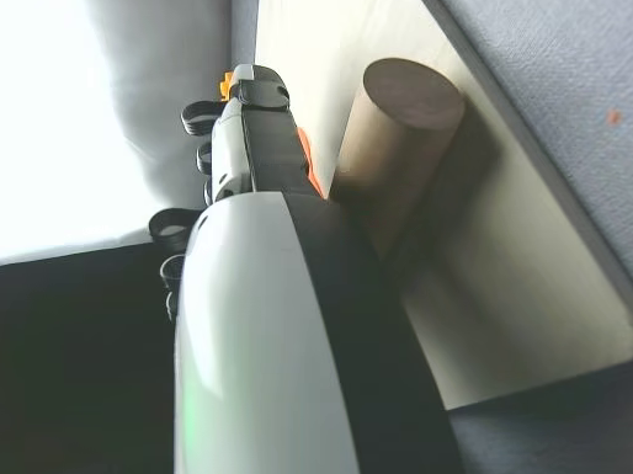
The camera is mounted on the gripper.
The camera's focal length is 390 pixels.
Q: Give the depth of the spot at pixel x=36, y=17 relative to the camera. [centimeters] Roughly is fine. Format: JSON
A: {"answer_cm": 29}
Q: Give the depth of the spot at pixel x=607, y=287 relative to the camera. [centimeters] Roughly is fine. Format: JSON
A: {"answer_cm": 7}
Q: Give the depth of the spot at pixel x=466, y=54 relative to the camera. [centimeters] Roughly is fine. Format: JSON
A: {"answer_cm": 10}
